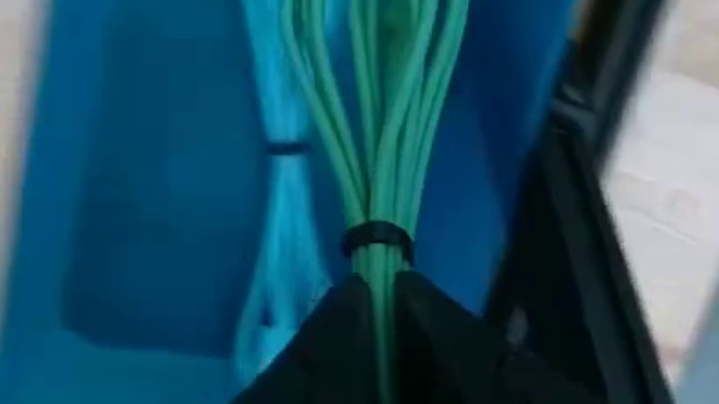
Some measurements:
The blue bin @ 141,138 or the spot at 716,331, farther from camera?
spot at 716,331

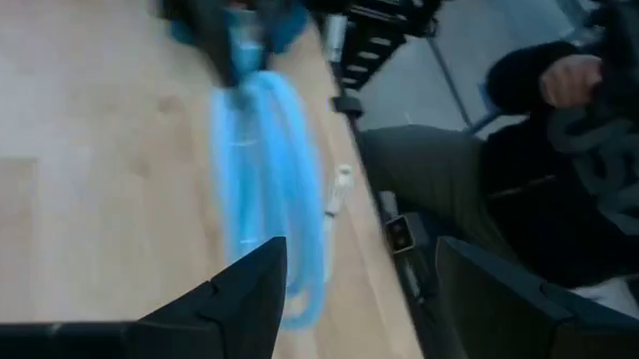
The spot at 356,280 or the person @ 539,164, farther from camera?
person @ 539,164

